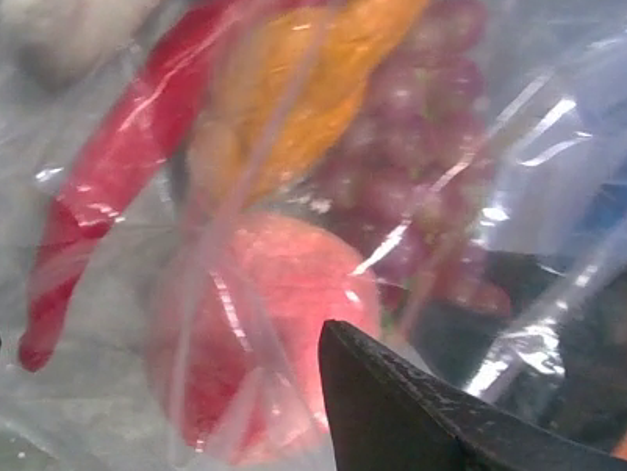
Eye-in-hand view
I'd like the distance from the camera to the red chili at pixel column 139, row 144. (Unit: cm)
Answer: Somewhere near 18.2cm.
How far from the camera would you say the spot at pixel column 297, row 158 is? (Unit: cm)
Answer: About 20.3cm from the camera.
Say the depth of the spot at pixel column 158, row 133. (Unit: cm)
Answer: I'd say 18.5cm.
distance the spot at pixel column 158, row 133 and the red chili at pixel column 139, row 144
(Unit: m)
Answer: Looks like 0.006m.
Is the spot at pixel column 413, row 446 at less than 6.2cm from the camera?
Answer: no
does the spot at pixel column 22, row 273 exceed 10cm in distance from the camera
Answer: yes
